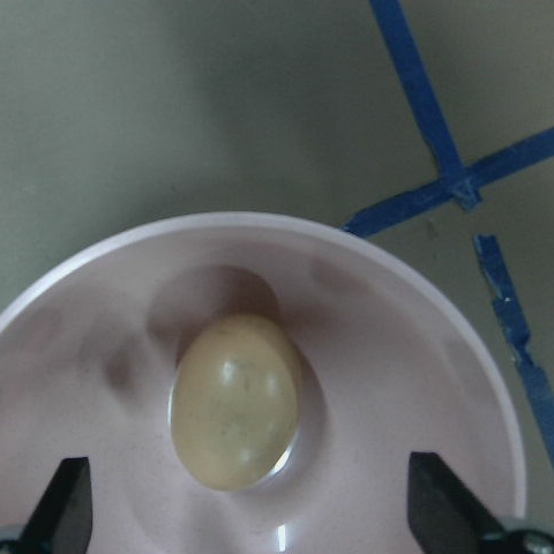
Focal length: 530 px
Could you tell me the width of the egg in millimeters? Return JSON.

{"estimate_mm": 41}

Compute the depth of the egg in camera coordinates. Report lengths in millimeters. Return JSON.

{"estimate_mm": 165}

From the camera, how far is the bowl in millimeters? Return JSON.

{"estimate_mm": 180}

